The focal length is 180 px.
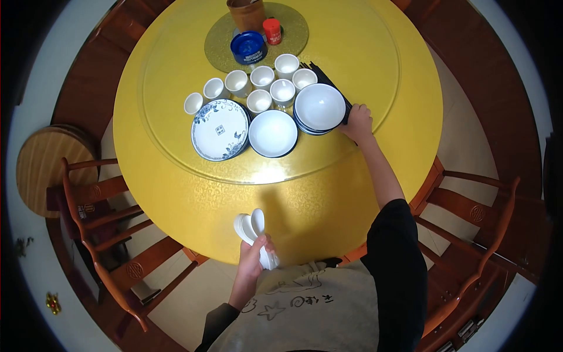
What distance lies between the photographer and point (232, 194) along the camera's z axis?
0.541m

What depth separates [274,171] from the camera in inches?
20.39

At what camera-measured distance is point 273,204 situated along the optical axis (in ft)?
1.749

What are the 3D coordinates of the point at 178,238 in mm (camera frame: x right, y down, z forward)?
(-397, 231, 575)

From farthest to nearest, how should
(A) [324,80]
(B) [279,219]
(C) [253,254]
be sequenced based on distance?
(B) [279,219] > (A) [324,80] > (C) [253,254]

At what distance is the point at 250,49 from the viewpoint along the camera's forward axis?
0.448 m

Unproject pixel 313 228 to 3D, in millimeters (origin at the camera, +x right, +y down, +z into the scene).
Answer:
(95, 159, 538)

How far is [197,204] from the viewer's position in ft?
1.813

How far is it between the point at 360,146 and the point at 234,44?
471 mm

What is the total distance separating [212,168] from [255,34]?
43.9cm

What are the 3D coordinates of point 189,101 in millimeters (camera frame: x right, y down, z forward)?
(-274, -223, 444)

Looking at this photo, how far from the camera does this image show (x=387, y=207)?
1.092ft

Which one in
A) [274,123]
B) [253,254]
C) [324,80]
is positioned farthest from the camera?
[324,80]

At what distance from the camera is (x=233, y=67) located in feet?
1.586

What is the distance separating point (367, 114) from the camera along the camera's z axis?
421 mm

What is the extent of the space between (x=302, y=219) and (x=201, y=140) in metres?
0.367

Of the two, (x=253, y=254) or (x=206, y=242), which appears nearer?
(x=253, y=254)

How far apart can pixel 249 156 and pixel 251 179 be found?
6.8cm

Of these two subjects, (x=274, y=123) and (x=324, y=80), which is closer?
(x=274, y=123)

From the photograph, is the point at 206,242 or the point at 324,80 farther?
the point at 206,242

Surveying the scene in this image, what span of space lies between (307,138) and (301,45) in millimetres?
319

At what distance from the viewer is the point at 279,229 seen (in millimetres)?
539

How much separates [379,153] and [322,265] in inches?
14.03
